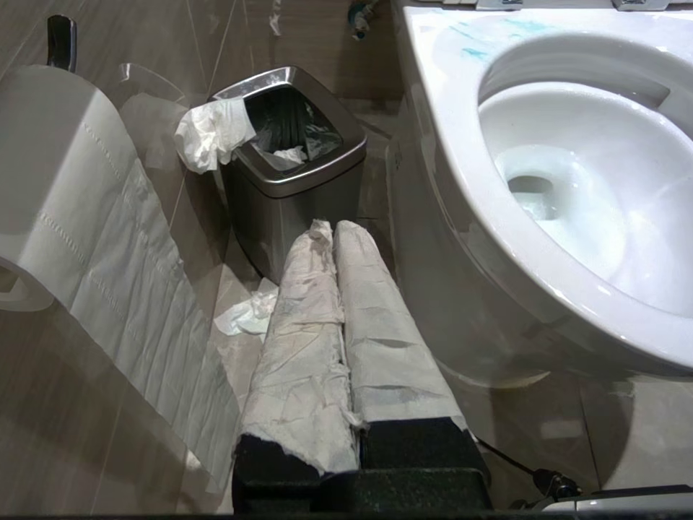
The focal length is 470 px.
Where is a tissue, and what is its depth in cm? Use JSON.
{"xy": [214, 128], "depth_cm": 66.2}
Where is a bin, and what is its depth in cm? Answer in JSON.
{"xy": [281, 192], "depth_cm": 64.1}
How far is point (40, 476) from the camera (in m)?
0.363
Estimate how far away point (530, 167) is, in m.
0.685
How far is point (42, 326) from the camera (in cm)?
34.9
